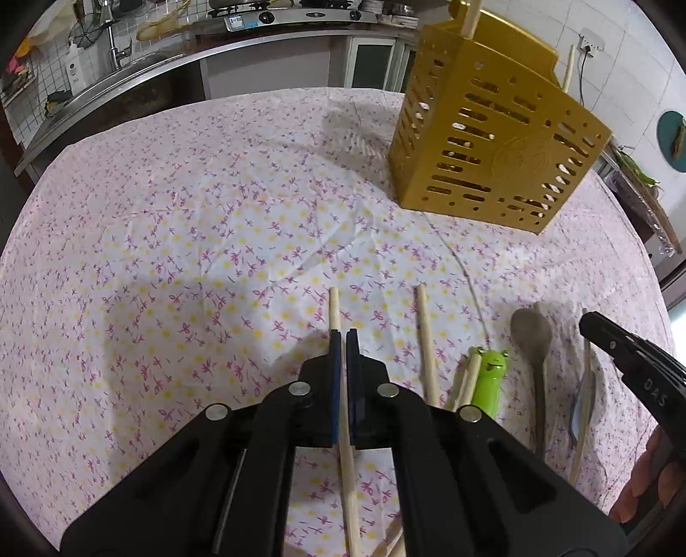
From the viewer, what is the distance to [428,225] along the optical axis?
0.182m

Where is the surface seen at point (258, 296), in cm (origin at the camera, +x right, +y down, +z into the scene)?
(-4.5, 1.3, 13.9)

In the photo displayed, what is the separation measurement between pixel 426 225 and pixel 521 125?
0.330ft

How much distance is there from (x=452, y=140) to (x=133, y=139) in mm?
332

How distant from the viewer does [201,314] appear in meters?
0.129

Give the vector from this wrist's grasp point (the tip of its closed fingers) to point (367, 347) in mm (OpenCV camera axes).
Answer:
(13, 4, 3)

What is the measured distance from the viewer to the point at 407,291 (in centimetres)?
15.3

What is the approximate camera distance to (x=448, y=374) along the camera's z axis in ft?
0.428

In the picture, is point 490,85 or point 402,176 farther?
point 402,176

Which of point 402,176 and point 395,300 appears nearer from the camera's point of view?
point 395,300

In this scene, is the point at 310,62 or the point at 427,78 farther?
the point at 310,62

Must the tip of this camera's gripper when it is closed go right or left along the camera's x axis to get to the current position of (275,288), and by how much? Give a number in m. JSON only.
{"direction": "left", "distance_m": 0.037}

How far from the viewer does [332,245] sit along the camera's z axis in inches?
6.36

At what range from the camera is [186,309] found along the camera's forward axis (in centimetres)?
12.9

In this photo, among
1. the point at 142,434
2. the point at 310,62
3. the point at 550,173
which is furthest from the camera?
the point at 310,62

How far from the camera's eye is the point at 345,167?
7.85 inches

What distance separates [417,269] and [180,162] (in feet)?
0.700

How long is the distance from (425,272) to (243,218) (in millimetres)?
122

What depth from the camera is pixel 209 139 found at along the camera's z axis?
207 millimetres

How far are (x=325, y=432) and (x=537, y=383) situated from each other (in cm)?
15.0

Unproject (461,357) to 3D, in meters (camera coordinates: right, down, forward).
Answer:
(0.068, 0.048, 0.136)

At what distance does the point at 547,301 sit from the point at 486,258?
6.8cm

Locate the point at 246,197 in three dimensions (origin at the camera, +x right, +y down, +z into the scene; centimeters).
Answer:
(-6.7, -5.3, 17.2)

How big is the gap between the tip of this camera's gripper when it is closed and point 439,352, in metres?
0.056

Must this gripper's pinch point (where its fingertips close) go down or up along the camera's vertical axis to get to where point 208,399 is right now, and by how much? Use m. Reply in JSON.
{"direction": "down", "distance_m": 0.028}

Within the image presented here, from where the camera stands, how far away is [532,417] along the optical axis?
0.118 m

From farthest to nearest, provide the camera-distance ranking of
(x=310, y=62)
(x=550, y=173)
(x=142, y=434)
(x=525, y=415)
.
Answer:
1. (x=310, y=62)
2. (x=550, y=173)
3. (x=525, y=415)
4. (x=142, y=434)
